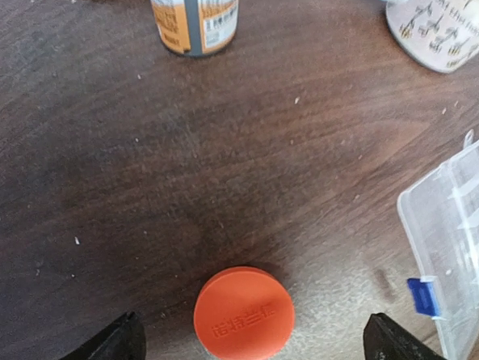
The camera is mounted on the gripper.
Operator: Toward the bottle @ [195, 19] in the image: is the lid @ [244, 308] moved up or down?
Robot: up
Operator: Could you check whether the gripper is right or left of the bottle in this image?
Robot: right
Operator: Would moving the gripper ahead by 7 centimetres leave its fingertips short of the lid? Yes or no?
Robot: No.
